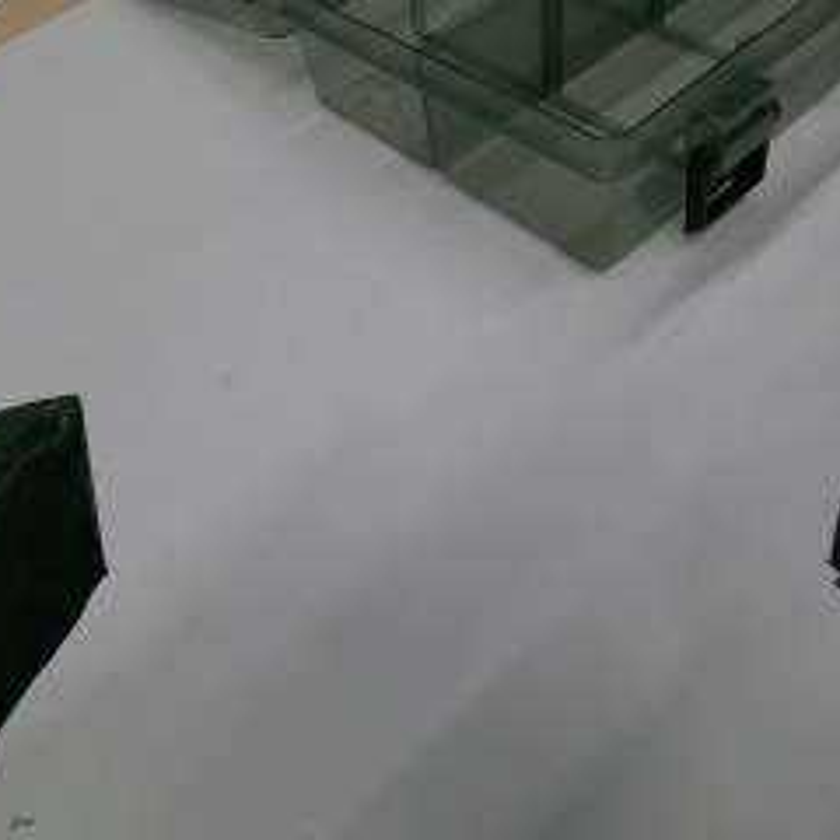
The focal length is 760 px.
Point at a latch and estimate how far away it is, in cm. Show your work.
Location: (729, 131)
Opposite edges: (708, 227), (746, 77)
Size in the image = sqrt((746 - 708)**2 + (227 - 77)**2) = 155 px
True size ~ 3.6 cm
Distance from the camera = focal length * true size / size in the image = 760 * 3.6 / 155 = 17.7 cm
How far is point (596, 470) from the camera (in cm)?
16.5
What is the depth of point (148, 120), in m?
0.270
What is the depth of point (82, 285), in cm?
22.4
